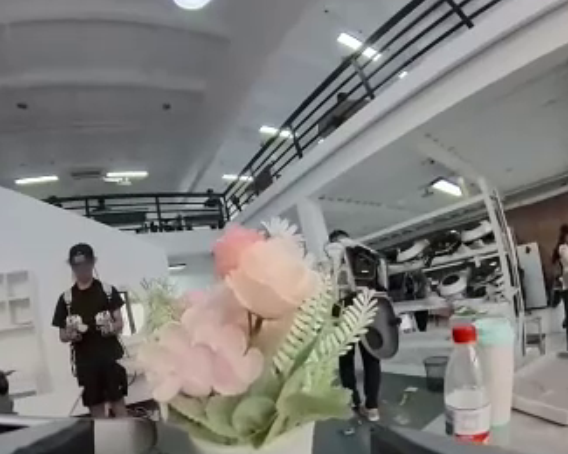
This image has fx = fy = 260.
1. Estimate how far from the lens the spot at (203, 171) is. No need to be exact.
293in
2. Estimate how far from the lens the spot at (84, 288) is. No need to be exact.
56in
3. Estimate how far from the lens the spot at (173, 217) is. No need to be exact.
224in
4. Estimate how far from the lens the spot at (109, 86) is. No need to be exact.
198in
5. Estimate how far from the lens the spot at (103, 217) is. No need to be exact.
182in
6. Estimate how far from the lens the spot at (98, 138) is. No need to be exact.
238in
